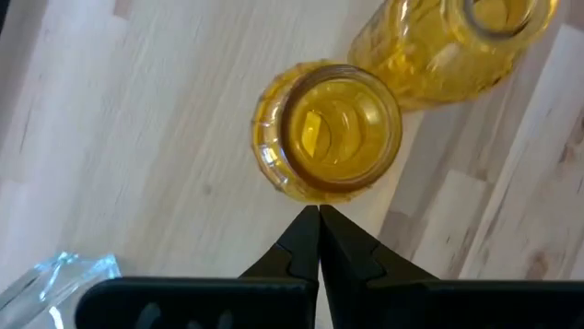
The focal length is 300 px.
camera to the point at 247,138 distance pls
Roughly 19.3 centimetres.
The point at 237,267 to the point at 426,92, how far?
Roughly 15.4 centimetres.
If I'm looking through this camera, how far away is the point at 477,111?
Roughly 24.5 centimetres.
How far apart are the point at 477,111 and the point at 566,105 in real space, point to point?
Roughly 7.9 centimetres.
